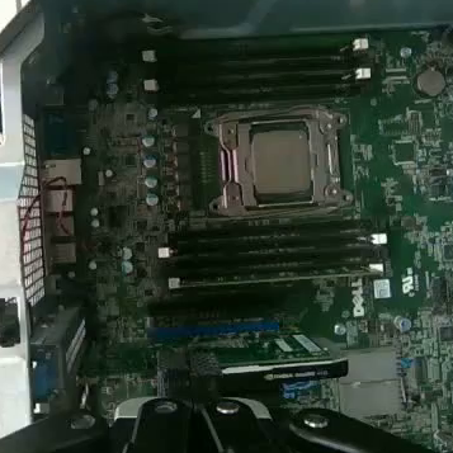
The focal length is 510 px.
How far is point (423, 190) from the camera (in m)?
0.361
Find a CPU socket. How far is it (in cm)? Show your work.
Location: (279, 163)
Edge pixels: (219, 165), (337, 158)
Size in pixels = √((337 - 219)² + (165 - 158)²) = 118 px
Physical size ≈ 8.4 cm
Distance = focal length · physical size / size in pixels = 510 · 8.4 / 118 = 36.3 cm
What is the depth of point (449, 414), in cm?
35.6
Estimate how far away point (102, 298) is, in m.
0.354
